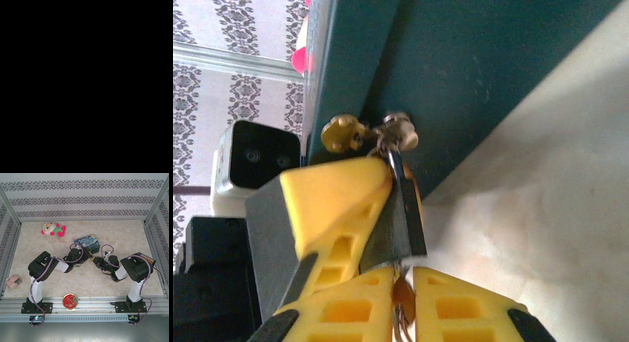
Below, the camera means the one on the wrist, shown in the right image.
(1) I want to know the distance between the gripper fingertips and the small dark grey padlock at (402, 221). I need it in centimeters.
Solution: ~2.0cm
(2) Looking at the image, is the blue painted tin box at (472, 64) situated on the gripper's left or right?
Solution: Right
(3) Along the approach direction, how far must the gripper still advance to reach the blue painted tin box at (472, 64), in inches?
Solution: ~1.0in
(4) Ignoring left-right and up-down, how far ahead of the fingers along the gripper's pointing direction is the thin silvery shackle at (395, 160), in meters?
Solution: ~0.024m
